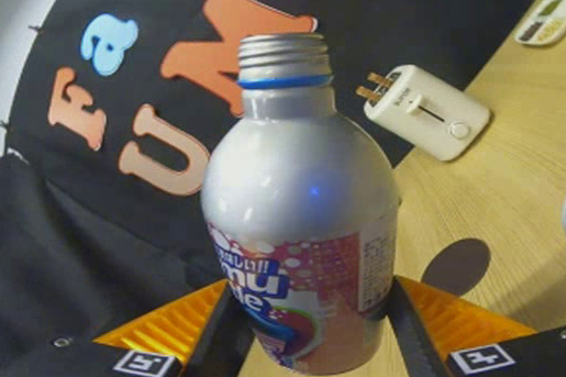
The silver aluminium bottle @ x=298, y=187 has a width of 6.2 cm.
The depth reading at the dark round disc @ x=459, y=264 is 34.0 cm.
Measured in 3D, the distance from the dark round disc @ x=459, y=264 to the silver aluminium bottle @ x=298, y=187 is 31.9 cm.
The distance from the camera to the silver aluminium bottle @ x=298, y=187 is 9.8 cm.
